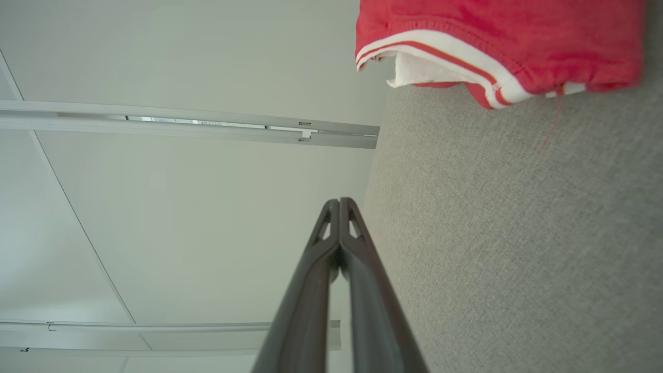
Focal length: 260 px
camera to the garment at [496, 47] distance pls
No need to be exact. 13 centimetres
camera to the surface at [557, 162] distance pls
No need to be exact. 13 centimetres
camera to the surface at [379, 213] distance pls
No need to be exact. 38 centimetres
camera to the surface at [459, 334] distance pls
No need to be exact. 20 centimetres
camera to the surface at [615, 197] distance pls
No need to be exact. 11 centimetres
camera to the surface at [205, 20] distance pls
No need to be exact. 54 centimetres
